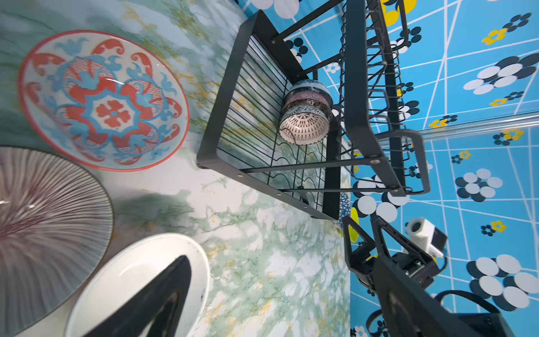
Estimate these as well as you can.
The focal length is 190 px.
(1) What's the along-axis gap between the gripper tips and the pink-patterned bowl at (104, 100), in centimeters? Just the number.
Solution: 14.9
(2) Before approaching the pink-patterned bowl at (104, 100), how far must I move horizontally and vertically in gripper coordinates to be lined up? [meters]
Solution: 0.191 to the left; 0.049 up
